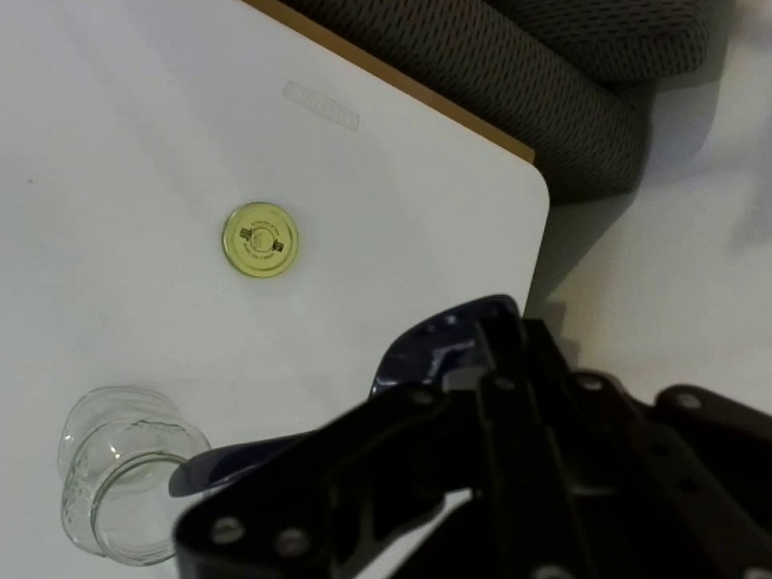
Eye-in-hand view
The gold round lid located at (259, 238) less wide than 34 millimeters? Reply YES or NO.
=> NO.
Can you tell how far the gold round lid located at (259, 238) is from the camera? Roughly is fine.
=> I'd estimate 0.51 meters.
